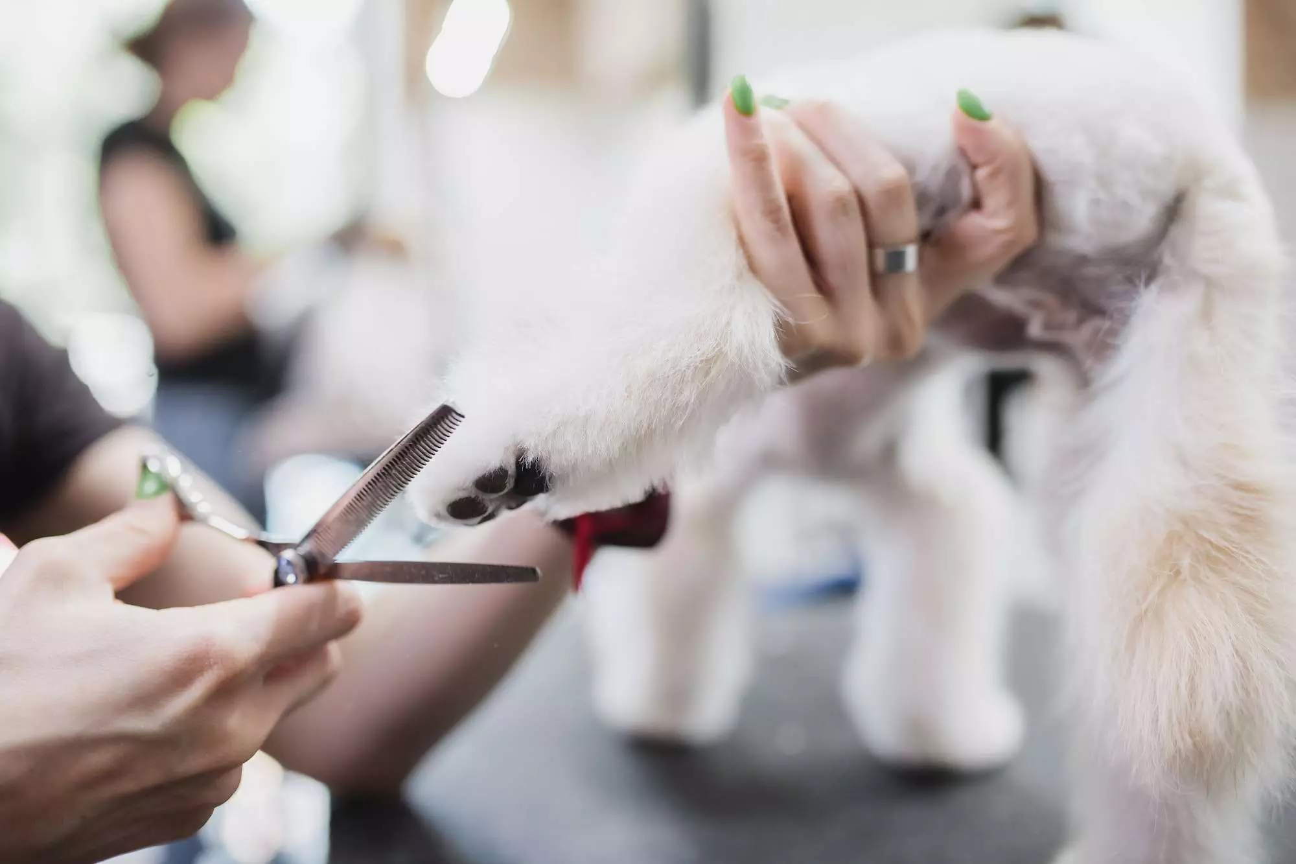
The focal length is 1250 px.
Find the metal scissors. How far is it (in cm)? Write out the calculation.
Pixel: (350, 518)
Edges: (144, 463), (536, 572)
Apparent size = √((536 − 144)² + (572 − 463)²) = 407 px
Actual size ≈ 13.5 cm
Depth = focal length × actual size ÷ apparent size = 1250 × 13.5 ÷ 407 = 41.5 cm
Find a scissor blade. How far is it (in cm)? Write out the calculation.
Pixel: (430, 573)
Edges: (324, 571), (539, 576)
Apparent size = √((539 − 324)² + (576 − 571)²) = 215 px
Actual size ≈ 7.3 cm
Depth = focal length × actual size ÷ apparent size = 1250 × 7.3 ÷ 215 = 42.4 cm
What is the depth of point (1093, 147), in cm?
43.6
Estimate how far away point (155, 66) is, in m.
0.543
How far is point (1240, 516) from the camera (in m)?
0.418
